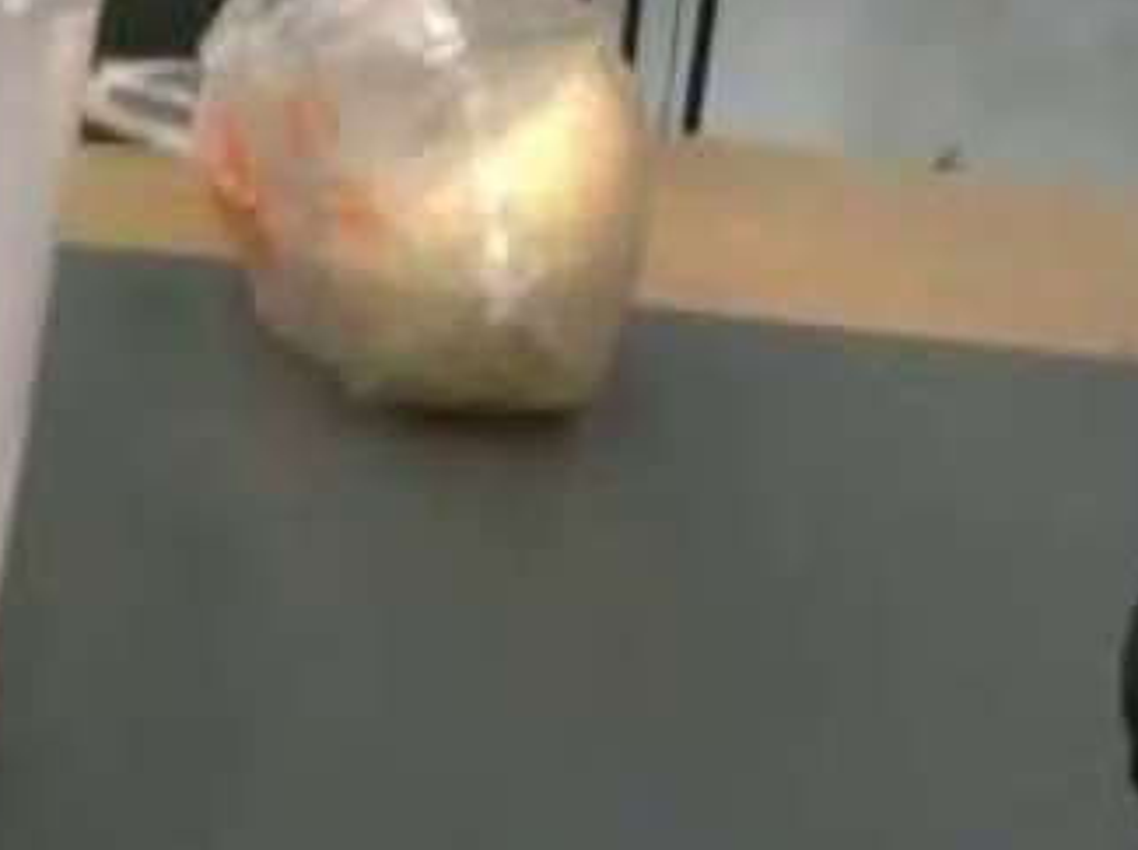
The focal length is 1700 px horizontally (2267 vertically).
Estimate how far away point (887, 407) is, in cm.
43.7
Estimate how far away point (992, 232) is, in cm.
66.4
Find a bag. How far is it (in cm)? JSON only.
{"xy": [414, 113], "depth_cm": 36.2}
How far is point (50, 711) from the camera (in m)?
0.256
